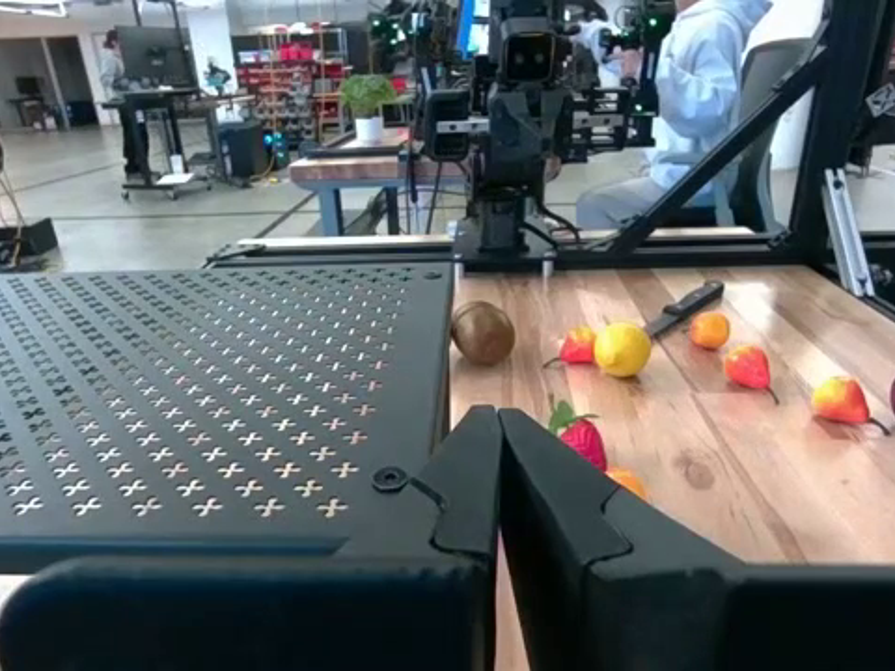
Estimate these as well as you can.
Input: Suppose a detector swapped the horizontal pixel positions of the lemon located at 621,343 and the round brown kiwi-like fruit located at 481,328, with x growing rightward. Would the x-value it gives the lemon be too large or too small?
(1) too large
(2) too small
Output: 2
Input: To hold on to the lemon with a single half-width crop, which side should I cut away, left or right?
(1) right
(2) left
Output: 2
